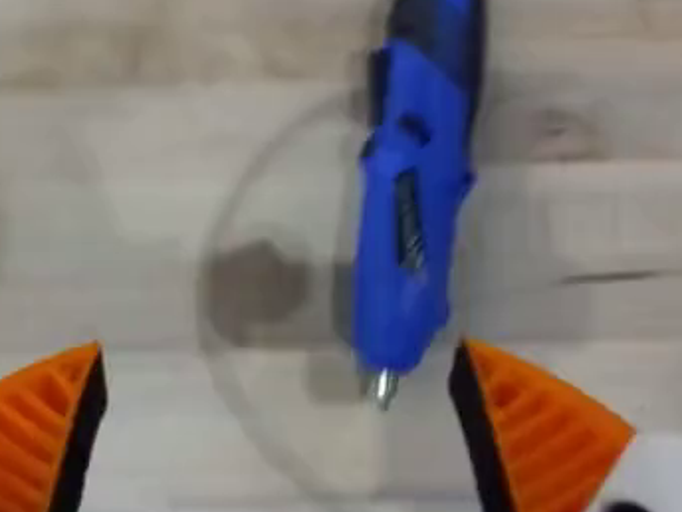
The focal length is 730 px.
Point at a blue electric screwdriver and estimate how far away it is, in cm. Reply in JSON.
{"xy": [429, 58], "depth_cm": 32.9}
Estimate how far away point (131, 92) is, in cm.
37.7
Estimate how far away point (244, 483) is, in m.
0.411
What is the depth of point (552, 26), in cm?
35.9
